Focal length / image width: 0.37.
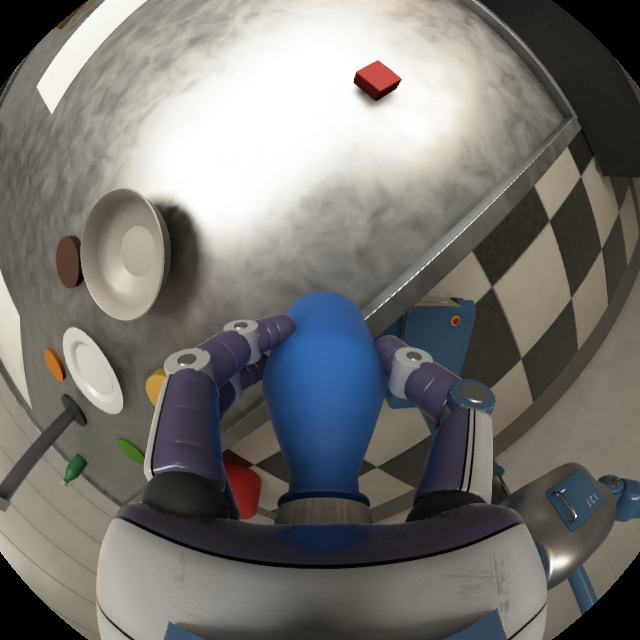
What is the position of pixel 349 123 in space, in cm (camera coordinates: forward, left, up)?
(21.9, -3.6, 23.8)

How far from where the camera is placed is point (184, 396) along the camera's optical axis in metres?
0.055

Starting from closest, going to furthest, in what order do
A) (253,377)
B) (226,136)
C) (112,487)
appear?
(253,377)
(226,136)
(112,487)

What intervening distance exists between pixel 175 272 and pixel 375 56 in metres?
0.418

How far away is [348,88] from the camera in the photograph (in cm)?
19.8

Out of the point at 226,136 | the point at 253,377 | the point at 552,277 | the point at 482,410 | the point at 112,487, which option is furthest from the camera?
the point at 552,277

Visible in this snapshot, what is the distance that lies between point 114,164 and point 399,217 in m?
0.441

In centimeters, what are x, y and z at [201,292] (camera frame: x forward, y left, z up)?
(29.6, 16.2, 3.7)

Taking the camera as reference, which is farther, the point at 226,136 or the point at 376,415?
the point at 226,136

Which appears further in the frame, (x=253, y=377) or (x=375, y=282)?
(x=375, y=282)

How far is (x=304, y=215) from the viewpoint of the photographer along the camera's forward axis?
0.263 metres

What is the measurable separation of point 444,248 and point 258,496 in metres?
2.220

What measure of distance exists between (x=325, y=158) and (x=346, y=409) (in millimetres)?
272

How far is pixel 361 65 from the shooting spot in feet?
0.594

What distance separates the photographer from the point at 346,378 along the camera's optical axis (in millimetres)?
92

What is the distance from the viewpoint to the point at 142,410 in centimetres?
38.5

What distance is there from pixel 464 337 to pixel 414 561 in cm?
127.4

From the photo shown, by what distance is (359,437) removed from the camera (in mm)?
78

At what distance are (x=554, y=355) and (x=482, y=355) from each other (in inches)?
38.77

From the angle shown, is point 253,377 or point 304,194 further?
point 304,194

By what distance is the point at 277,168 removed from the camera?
24.1cm

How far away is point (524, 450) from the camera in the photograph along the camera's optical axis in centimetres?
159.9

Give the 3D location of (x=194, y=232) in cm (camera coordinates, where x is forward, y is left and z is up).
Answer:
(26.7, 16.4, 11.4)
